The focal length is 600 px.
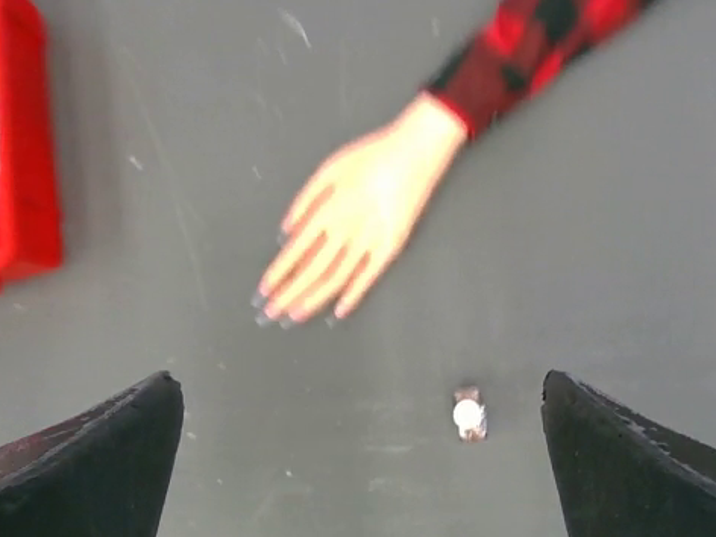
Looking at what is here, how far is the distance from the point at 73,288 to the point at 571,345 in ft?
1.332

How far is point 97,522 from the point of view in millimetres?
102

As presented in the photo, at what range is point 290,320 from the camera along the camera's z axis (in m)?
0.460

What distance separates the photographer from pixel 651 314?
403mm

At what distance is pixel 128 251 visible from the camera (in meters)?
0.507

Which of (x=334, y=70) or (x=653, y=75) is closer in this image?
(x=653, y=75)

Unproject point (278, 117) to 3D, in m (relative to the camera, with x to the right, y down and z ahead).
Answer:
(-0.066, -0.125, 0.504)

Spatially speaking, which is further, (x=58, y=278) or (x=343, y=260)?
(x=58, y=278)

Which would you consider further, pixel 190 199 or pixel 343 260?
pixel 190 199

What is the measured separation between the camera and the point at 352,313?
0.451 m

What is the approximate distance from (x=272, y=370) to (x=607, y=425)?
0.369 meters

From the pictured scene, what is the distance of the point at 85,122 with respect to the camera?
1.796ft

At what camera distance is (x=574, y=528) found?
0.122 metres

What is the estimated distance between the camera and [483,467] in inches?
15.91

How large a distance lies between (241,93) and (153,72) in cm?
9.1

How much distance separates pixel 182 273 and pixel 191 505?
0.183 m

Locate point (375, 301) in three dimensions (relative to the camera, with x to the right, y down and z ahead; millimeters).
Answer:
(13, 25, 449)
